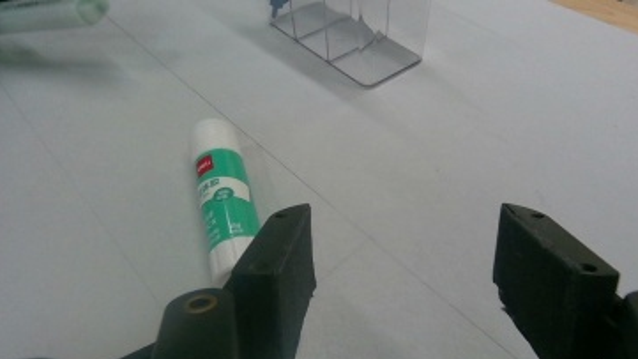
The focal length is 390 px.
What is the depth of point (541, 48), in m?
0.301
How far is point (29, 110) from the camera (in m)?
0.249
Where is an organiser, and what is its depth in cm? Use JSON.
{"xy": [354, 34], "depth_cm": 26.6}
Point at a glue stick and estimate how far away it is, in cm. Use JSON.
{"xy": [220, 204], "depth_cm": 17.4}
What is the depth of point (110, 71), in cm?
27.6
